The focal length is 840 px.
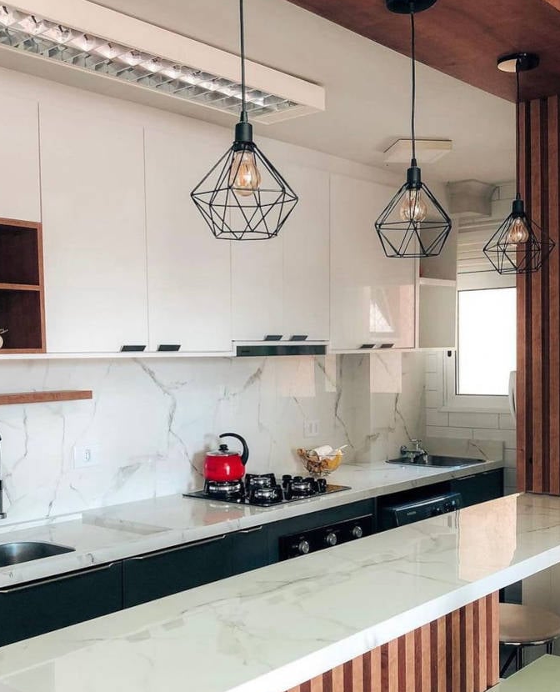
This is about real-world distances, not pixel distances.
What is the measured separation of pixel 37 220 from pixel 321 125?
1.46 m

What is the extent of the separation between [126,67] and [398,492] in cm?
263

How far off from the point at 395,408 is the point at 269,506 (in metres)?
1.94

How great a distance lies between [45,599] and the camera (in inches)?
106

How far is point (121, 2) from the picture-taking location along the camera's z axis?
2445 millimetres

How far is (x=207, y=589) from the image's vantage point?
1.85 metres

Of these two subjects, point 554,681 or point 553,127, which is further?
point 553,127

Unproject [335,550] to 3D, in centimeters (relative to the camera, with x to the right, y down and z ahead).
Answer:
(14, 53, 220)

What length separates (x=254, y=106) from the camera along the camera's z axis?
3156mm

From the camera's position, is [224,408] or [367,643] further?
[224,408]

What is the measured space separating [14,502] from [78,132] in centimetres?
146

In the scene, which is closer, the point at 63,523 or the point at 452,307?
the point at 63,523

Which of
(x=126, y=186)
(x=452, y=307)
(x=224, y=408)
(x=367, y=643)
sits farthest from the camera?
(x=452, y=307)

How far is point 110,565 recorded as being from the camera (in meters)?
2.90

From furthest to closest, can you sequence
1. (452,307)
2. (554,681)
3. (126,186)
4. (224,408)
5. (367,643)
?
(452,307)
(224,408)
(126,186)
(554,681)
(367,643)

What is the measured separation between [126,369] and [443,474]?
6.37 ft

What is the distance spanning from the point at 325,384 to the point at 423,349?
2.22ft

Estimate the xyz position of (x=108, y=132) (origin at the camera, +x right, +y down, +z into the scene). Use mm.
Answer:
(-669, -831, 3268)

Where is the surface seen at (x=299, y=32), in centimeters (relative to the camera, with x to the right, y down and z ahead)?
(6, -100, 270)

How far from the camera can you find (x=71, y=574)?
2.78 meters

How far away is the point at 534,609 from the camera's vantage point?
3.06 m

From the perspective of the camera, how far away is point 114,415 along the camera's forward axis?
3.70 m

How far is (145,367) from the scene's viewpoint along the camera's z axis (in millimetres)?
3860
